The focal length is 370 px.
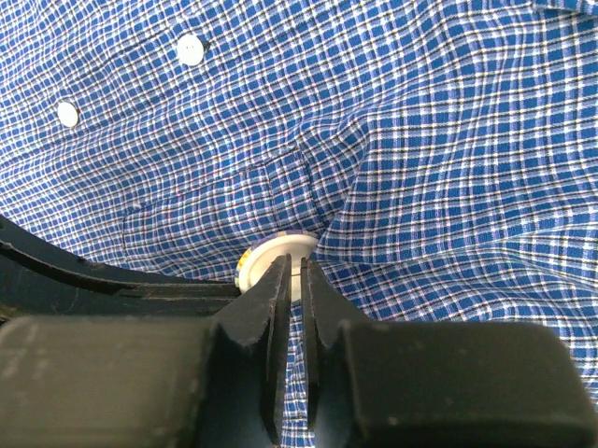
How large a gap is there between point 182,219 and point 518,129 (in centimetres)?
14.6

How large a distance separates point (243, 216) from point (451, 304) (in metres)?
0.094

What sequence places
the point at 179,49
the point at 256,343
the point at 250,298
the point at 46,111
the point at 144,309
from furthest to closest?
the point at 46,111 → the point at 179,49 → the point at 144,309 → the point at 250,298 → the point at 256,343

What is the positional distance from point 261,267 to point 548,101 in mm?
116

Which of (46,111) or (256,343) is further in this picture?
(46,111)

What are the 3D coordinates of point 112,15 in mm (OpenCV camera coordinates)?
(-88, -98, 170)

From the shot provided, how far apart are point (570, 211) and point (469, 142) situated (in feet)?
0.133

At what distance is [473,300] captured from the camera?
136mm

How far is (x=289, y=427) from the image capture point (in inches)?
6.40

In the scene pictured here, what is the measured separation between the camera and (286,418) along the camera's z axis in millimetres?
164

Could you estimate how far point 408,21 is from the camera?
0.430ft

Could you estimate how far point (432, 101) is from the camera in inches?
5.14

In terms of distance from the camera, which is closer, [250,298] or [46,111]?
[250,298]

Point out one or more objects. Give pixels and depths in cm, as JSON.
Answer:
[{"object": "brooch", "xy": [269, 253], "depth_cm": 14.2}]

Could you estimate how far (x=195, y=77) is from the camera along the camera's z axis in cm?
16.4

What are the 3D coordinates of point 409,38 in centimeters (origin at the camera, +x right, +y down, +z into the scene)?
(4.0, -6.7, 13.2)

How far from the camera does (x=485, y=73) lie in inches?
4.91

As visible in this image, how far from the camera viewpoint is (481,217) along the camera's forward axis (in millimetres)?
133
